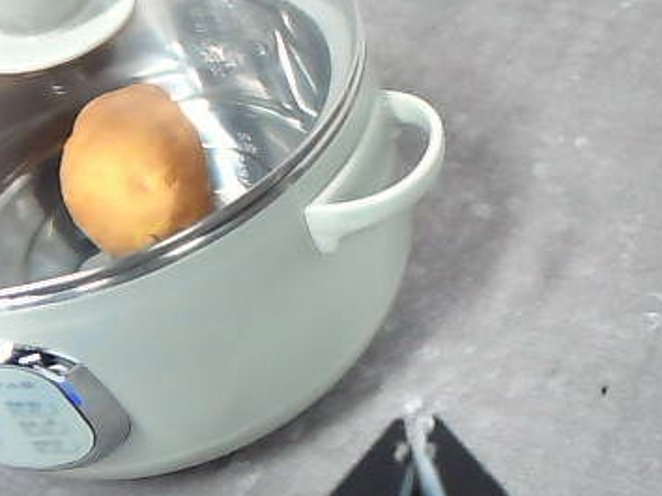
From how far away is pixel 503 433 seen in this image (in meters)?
0.362

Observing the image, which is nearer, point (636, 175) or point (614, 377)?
point (614, 377)

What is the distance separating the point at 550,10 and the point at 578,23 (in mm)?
25

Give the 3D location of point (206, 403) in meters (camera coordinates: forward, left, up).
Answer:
(0.331, 0.048, -0.060)

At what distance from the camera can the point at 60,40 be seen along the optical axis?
32.4 centimetres

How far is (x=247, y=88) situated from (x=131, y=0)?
0.110 m

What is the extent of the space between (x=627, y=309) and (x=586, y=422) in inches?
2.58

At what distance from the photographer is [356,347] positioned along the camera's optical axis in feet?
1.208

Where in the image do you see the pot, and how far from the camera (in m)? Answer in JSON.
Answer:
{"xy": [180, 302], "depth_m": 0.297}

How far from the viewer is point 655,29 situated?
0.528 metres

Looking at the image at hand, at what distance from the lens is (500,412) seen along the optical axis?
37.0 centimetres

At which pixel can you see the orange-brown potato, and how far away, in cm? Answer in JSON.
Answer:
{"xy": [135, 167], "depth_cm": 37.6}

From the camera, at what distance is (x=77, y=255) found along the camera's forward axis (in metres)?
0.429

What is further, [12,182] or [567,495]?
[12,182]

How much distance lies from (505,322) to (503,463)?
7.5 cm

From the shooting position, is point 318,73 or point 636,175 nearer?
point 318,73

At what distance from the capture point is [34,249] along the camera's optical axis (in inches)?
17.05

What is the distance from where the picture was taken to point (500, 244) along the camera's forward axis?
0.436 m

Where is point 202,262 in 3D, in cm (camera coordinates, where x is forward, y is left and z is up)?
(29.2, 4.3, -0.5)
